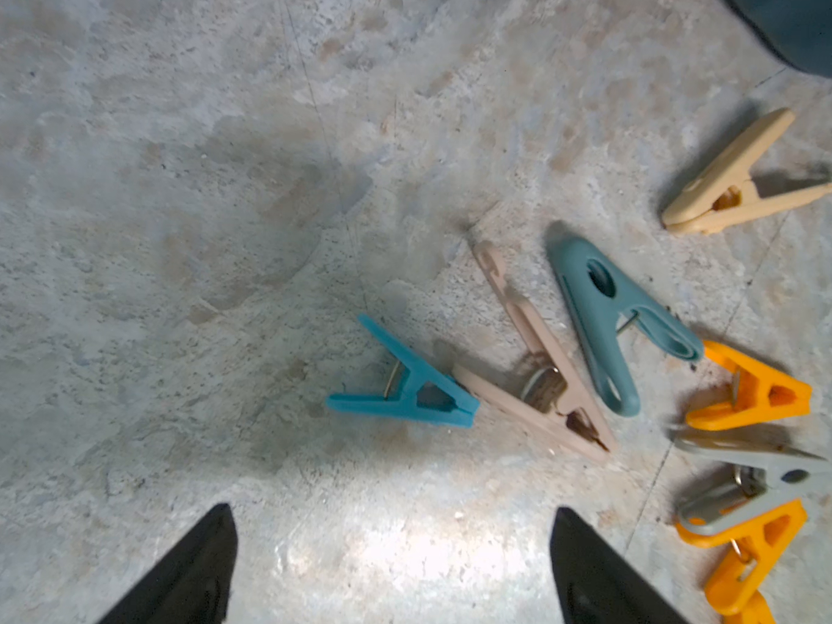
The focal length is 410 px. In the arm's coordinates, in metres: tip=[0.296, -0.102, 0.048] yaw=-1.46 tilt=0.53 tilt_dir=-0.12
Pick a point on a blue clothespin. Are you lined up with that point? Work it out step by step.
Blue clothespin: at (422, 382)
Where the gripper would land: (376, 452)
Error right in the picture: about 0.014 m
Error up in the picture: about 0.023 m
Picture right, in the arm's axes = (cos(yaw), sin(yaw)) = (cos(-1.46), sin(-1.46)) = (0.111, -0.994)
Picture up, in the arm's axes = (-sin(yaw), cos(yaw)) = (0.994, 0.111)
Move = error right * picture right + error up * picture up = 0.014 * (0.111, -0.994) + 0.023 * (0.994, 0.111) = (0.024, -0.011) m
Goal = tip + move = (0.296, -0.102) + (0.024, -0.011) = (0.320, -0.113) m
Length of the move = sqrt(0.024^2 + (-0.011)^2) = 0.026 m
Lined up (within 0.02 m)? 0.026 >= 0.02, so no
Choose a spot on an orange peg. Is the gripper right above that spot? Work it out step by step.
Orange peg: at (773, 395)
Where the gripper would land: (376, 452)
Error right in the picture: about 0.150 m
Error up in the picture: about 0.012 m
Picture right, in the arm's axes = (cos(yaw), sin(yaw)) = (cos(-1.46), sin(-1.46)) = (0.111, -0.994)
Picture up, in the arm's axes = (-sin(yaw), cos(yaw)) = (0.994, 0.111)
Move = error right * picture right + error up * picture up = 0.150 * (0.111, -0.994) + 0.012 * (0.994, 0.111) = (0.029, -0.148) m
Goal = tip + move = (0.296, -0.102) + (0.029, -0.148) = (0.325, -0.250) m
Length of the move = sqrt(0.029^2 + (-0.148)^2) = 0.151 m
Lined up (within 0.02 m)? 0.151 >= 0.02, so no
